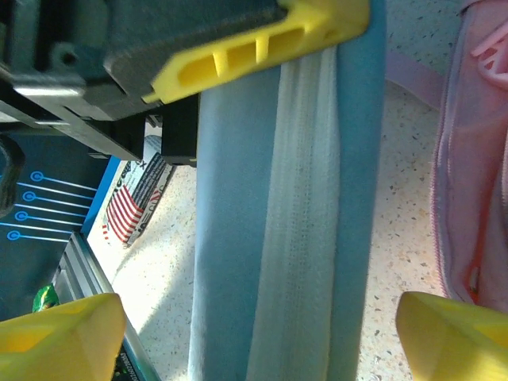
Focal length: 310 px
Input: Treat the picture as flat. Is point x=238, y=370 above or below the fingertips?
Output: In the picture, point x=238, y=370 is below the fingertips.
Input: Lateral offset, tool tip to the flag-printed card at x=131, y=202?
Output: From here, 6.2 inches to the left.
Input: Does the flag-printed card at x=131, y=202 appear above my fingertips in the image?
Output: Yes.
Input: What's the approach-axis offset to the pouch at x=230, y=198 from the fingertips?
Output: It's 0.5 inches.
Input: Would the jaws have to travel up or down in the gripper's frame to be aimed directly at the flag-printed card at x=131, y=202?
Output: The gripper should go down.
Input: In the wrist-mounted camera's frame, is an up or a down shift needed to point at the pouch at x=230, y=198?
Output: Shift up.
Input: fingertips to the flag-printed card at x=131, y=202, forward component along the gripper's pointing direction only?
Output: About 10.9 inches along the axis.
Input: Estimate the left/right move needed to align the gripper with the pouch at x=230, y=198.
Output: Maybe 0.3 inches to the left.
